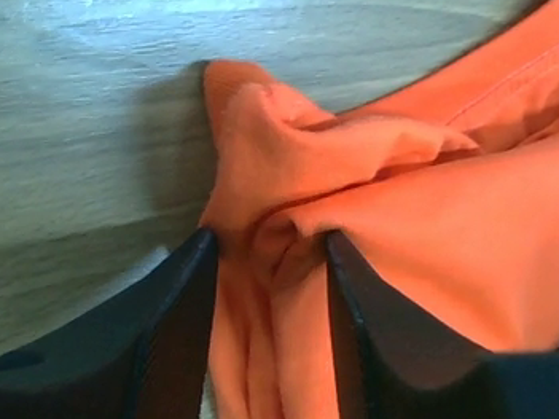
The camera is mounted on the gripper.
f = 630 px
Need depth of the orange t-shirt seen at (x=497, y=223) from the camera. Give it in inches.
Around 7.0 inches.

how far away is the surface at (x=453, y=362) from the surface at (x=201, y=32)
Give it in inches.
approx 4.1 inches

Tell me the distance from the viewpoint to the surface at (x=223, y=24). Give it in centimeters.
I'd say 15.3 centimeters.

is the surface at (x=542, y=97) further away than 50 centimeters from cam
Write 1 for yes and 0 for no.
0

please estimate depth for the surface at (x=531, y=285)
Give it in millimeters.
I'd estimate 200 millimeters.

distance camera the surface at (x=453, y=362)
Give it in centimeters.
7.5 centimeters.

